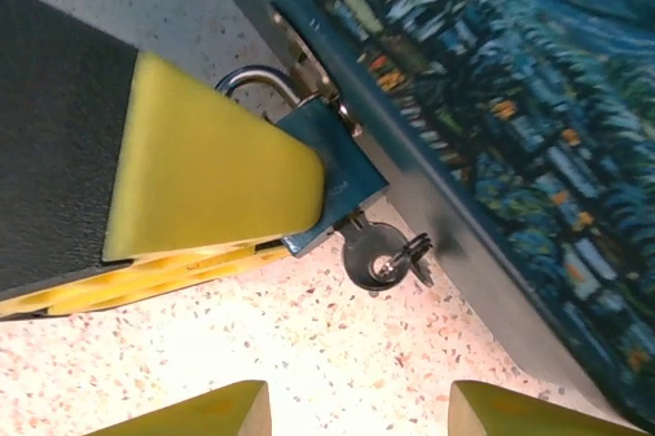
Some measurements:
Question: If we only count the gripper's forward direction, how far is the box @ 583,96 from the fingertips?
Answer: 0.8 cm

Question: With 1.1 cm more along my pointing direction, would I still be short of the padlock @ 334,176? Answer yes or no.
Answer: Yes

Question: my fingertips and the key @ 382,258, less than 5 cm apart? Answer yes or no.
Answer: Yes

Question: In the end effector frame, what up/down move lines me up with the box @ 583,96?
Answer: Up by 5.5 cm

Question: Aligning with the padlock @ 334,176. Lateral correction? Vertical correction?
Answer: Left by 0.5 cm / up by 3.5 cm

